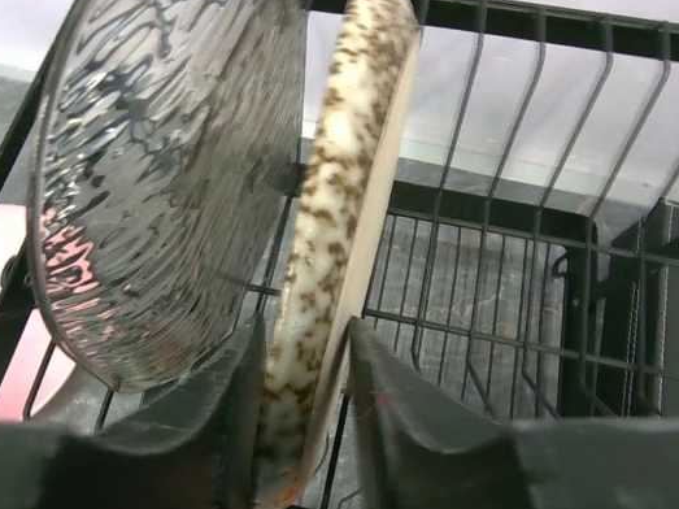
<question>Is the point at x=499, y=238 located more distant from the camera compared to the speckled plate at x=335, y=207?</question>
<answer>yes</answer>
